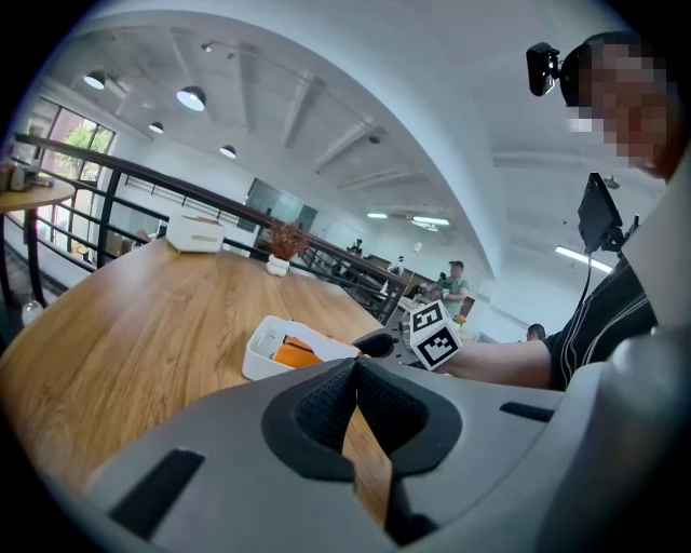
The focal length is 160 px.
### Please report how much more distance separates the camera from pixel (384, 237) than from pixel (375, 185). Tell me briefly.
Around 1.86m, I think.

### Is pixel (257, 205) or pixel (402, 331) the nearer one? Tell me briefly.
That would be pixel (402, 331).

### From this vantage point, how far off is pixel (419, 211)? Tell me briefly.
Close to 5.12m.

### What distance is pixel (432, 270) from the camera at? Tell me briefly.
Looks like 5.41m.

